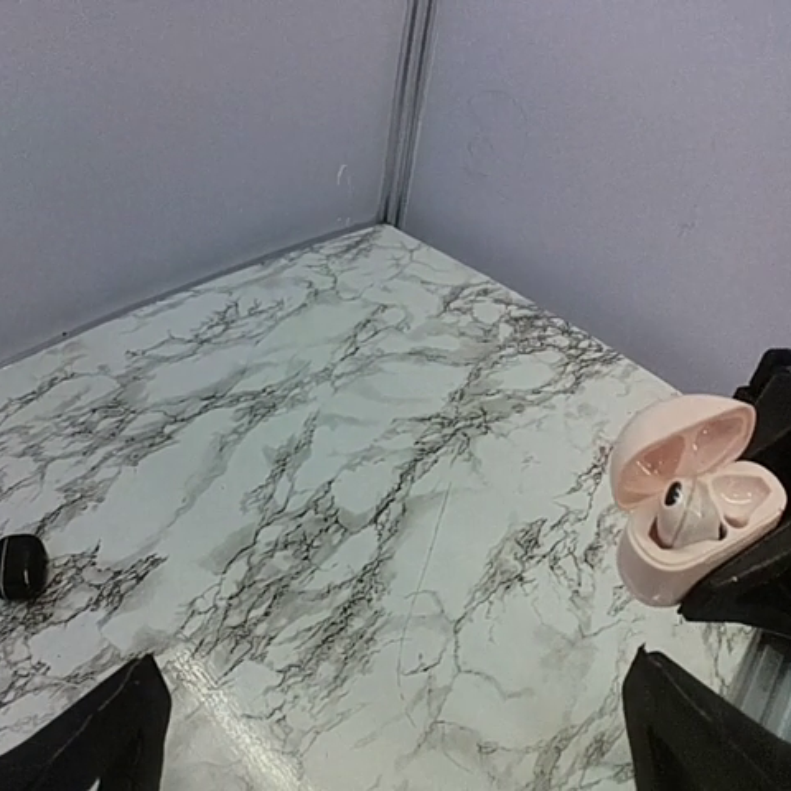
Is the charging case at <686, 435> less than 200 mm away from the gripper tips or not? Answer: yes
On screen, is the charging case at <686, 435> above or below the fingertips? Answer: above
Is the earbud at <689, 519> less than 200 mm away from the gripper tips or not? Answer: yes
